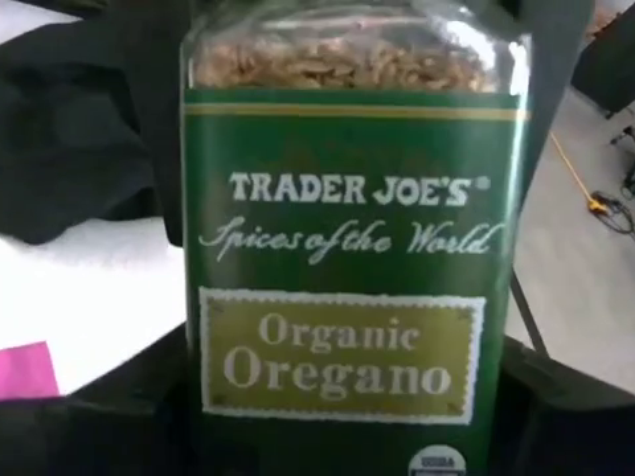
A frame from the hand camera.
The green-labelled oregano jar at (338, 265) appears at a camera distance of 2.3 in.
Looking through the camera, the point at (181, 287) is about 14.6 in away.
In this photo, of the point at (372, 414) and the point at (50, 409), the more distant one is the point at (372, 414).
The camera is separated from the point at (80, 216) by 13.2 in.
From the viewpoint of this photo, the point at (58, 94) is 12.5 in away.
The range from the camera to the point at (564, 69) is 2.7 in.
